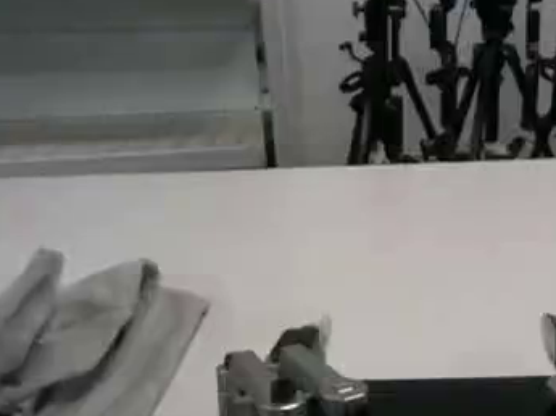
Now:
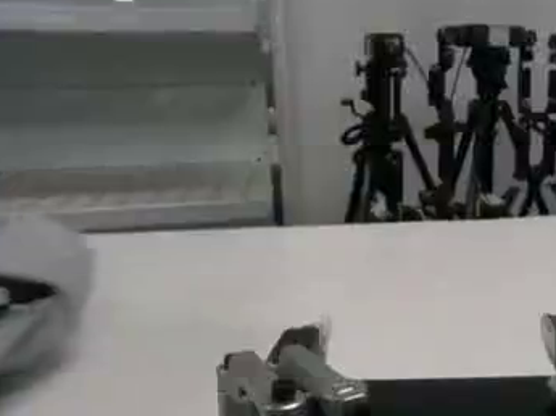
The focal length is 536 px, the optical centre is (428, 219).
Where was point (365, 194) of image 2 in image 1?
[364, 143]
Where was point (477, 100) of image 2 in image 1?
[482, 44]
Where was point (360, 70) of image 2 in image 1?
[357, 10]
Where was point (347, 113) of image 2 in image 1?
[346, 59]
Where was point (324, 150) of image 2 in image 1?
[322, 99]
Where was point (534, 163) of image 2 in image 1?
[542, 112]
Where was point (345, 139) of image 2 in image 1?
[344, 86]
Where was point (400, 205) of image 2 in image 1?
[400, 155]
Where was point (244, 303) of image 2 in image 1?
[220, 248]
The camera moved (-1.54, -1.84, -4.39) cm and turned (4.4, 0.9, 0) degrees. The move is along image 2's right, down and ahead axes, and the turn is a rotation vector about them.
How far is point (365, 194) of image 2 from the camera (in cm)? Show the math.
In image 1: (364, 143)
Lens distortion: small
With the camera's turn undone = (364, 143) rotated by (-4.4, -0.9, 0) degrees = (356, 185)
Shift in x = 356 − 365 = -9 px, too small to triangulate
Estimated depth ≈ 125.2 cm
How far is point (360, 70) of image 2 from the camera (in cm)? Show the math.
In image 1: (357, 10)
Lens distortion: small
With the camera's turn undone = (357, 10) rotated by (-4.4, -0.9, 0) degrees = (350, 56)
Shift in y = 56 − 70 = -14 px
Pixels from centre = 56 − 219 = -163 px
Depth = (focal length × move down − pixels from centre × move ahead) ÷ shift = (536 × (-1.84) − (-163) × (-4.39)) ÷ (-14) = (-986.24 − 715.57) ÷ (-14) = -1701.81 ÷ (-14) = 121.6 cm
